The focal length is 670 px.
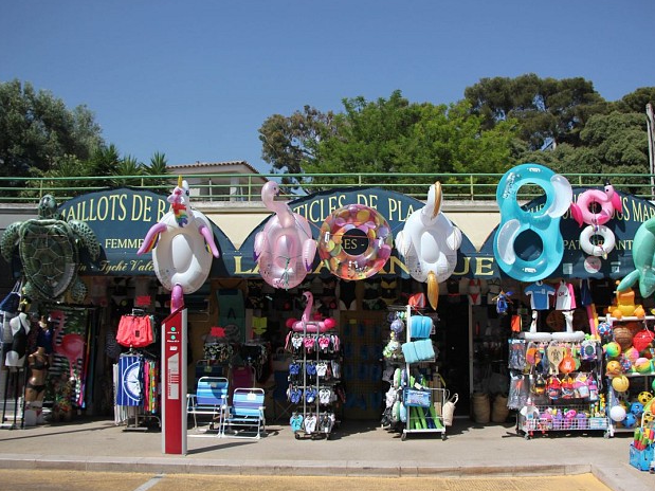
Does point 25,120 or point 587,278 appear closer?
point 587,278

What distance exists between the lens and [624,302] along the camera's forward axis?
42.2 ft

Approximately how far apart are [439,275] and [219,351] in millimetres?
4664

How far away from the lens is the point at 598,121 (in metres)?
39.8

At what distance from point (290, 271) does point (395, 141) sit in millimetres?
22042

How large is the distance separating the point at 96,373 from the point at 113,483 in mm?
5747

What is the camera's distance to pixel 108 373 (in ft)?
49.8

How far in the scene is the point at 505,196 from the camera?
12815 millimetres

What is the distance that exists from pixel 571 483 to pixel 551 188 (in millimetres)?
5602

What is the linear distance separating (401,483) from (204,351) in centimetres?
541

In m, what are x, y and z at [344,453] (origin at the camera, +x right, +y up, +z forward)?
(0.29, -3.53, 11.25)

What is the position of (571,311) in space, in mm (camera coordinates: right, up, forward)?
(4971, -1345, 13324)

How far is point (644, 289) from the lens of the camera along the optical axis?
12600mm

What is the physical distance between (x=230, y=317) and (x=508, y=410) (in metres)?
6.37

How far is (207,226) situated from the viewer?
42.5 ft

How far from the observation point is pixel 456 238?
12.7 metres

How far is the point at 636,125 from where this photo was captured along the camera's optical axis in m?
37.6

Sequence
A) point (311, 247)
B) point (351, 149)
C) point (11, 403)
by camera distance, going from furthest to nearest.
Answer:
point (351, 149) → point (11, 403) → point (311, 247)

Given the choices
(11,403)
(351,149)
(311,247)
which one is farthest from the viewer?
(351,149)

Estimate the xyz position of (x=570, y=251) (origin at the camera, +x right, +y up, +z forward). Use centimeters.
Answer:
(482, -11, 1298)

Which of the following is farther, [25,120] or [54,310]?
[25,120]

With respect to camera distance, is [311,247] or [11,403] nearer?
[311,247]

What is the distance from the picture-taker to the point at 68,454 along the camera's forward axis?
11.1 meters
